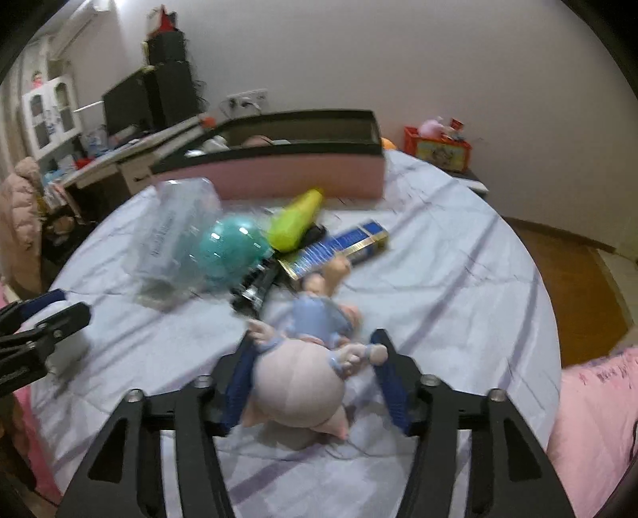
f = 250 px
1. Compared with the surface at column 202, row 87, is the pale pink doll located at column 307, row 367 farther from the camera? (yes/no)
No
2. how far away is the surface at column 190, row 195 from the camera in this shot
Answer in a sentence.
It's roughly 16.6 cm from the lens.
3. Could you tell me how far apart the pale pink doll located at column 307, row 367 and the surface at column 190, row 195 really are? Tell me briefly.
About 15.6 cm apart.
4. Estimate the distance between the camera and the surface at column 180, row 125. Tell me briefly.
Close to 91.8 cm.
5. what is distance of the surface at column 391, row 428 to the camera
Answer in a sentence.
It's 9.0 cm away.
6. Does the surface at column 466, row 315 fall at a range of less than 6 cm from the camera? (yes/no)
No
7. Compute the depth of the surface at column 473, row 125 in camera coordinates. Tell me briefly.
About 95.9 cm from the camera.
